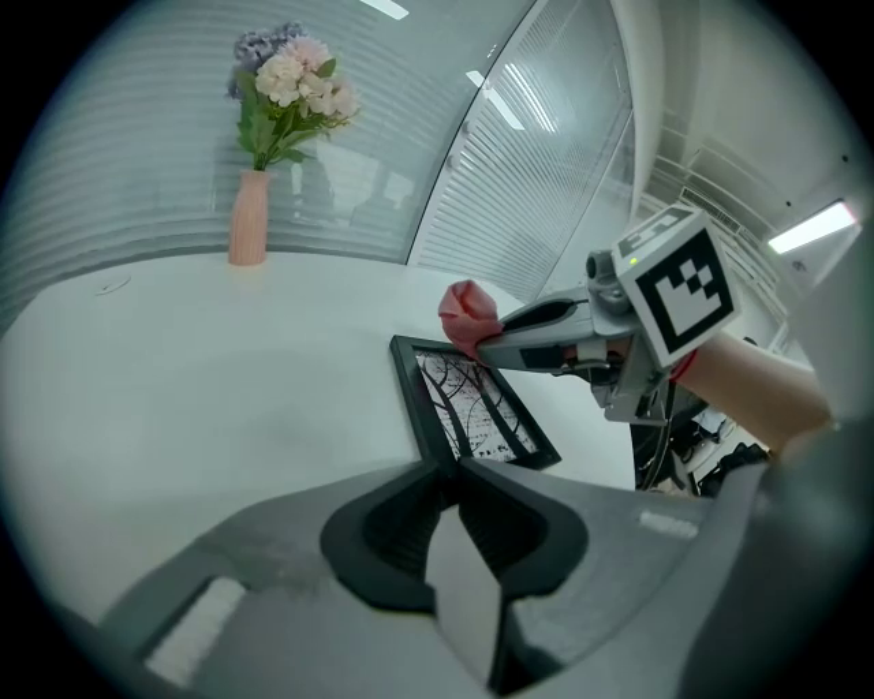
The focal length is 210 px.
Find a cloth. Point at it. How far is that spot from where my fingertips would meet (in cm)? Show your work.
Where the fingertips would meet: at (454, 446), depth ≈ 11.0 cm
Cloth: at (467, 314), depth ≈ 17.5 cm
Forward = object depth - fingertip depth = 17.5 - 11.0 = 6.5 cm
Right of the fingertips ≈ 1.6 cm
Down from the fingertips ≈ -8.6 cm
Straight-line distance = sqrt(forward^2 + right^2 + down^2) = sqrt(6.5^2 + 1.6^2 + (-8.6)^2) = 10.9 cm
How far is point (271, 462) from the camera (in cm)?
8.1
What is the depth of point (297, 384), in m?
0.12
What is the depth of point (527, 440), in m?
0.16
